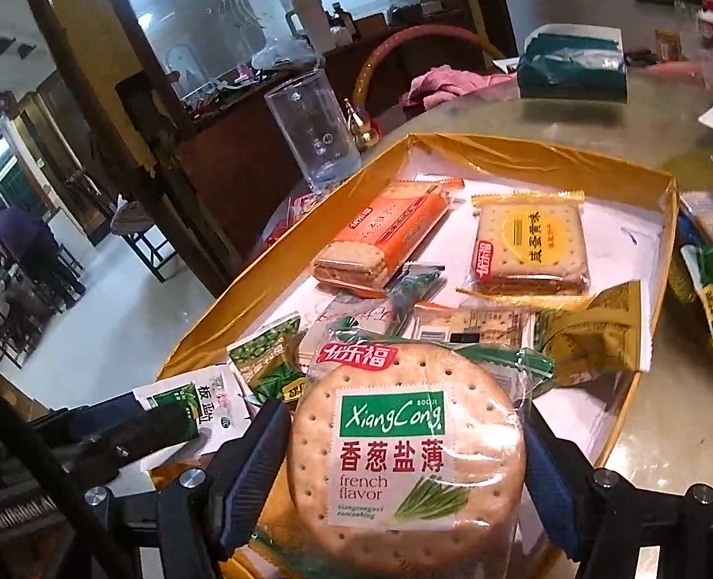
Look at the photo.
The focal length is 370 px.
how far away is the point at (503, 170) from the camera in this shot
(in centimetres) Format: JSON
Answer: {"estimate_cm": 27}
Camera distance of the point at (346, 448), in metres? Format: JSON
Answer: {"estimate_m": 0.10}
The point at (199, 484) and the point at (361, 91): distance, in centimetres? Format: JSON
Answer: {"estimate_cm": 131}
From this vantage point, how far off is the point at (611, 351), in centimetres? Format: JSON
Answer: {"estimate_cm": 12}
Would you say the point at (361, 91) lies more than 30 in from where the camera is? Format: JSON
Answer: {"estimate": true}
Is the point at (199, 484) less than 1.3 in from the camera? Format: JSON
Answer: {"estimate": false}
